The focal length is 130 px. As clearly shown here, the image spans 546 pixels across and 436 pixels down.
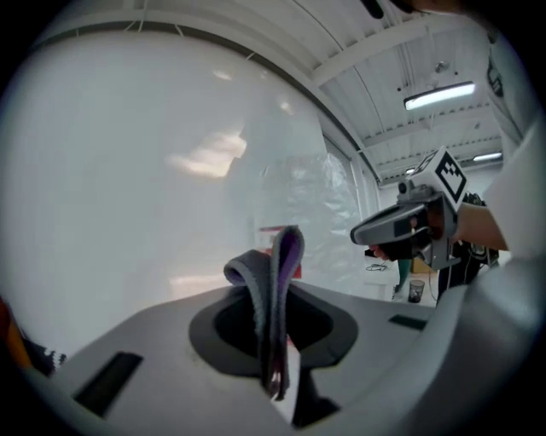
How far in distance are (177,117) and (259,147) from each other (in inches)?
17.05

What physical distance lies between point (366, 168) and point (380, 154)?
22.59 inches

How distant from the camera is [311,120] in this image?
45.62 inches

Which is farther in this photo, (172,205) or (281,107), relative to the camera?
(281,107)

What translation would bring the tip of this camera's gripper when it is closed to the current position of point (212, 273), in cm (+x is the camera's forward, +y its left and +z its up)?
(33.3, 23.7, -15.8)

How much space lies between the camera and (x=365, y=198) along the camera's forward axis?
245.2 centimetres

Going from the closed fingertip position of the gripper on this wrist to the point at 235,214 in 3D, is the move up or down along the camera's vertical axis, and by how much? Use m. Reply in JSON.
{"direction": "up", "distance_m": 0.071}

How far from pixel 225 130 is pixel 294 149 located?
1.652 ft

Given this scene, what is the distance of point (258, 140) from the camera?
0.655 metres

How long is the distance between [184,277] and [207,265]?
94 mm

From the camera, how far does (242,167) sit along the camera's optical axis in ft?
1.894

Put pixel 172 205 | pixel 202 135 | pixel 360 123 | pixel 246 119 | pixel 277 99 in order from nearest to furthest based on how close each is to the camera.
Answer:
pixel 172 205 < pixel 202 135 < pixel 246 119 < pixel 277 99 < pixel 360 123

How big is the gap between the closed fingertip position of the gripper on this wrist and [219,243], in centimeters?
42.7

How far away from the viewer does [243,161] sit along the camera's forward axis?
58.4 centimetres

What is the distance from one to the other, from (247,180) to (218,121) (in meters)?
0.343

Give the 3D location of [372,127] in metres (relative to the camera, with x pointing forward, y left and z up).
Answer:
(1.887, -1.995, 1.841)

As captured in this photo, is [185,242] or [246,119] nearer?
[185,242]

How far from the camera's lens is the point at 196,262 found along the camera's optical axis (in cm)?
41.5

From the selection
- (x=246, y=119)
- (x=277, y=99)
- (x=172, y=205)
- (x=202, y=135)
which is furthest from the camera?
(x=277, y=99)

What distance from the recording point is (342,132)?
1.907 metres

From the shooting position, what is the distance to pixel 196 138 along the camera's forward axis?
1.494ft

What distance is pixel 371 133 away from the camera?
81.43 inches

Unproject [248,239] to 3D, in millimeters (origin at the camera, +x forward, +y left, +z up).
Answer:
(555, 107, -94)

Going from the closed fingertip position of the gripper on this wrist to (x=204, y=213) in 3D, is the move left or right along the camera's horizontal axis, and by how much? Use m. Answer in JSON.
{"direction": "left", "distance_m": 0.268}

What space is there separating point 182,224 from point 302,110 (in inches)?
57.18

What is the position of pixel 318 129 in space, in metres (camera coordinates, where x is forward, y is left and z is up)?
(1.213, -0.500, 0.978)
